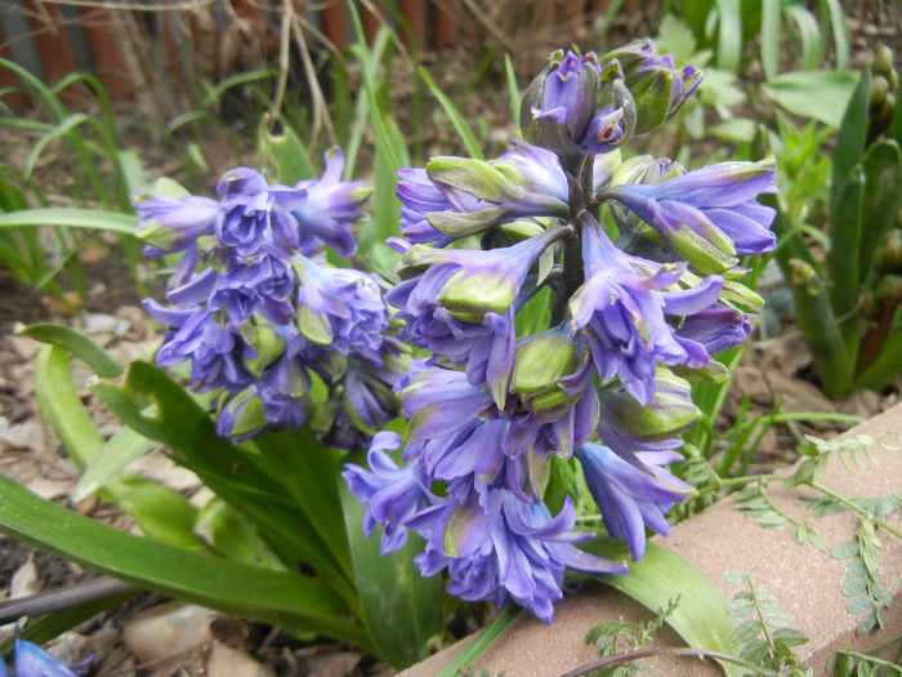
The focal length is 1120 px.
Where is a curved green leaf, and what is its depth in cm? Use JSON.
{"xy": [89, 446], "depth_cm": 42.2}
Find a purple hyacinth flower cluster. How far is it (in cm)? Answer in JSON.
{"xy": [561, 330], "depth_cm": 29.0}
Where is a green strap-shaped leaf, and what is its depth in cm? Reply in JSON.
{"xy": [222, 467], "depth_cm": 41.3}
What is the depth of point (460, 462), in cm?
30.8
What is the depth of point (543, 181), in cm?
29.9
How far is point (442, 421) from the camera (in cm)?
30.9
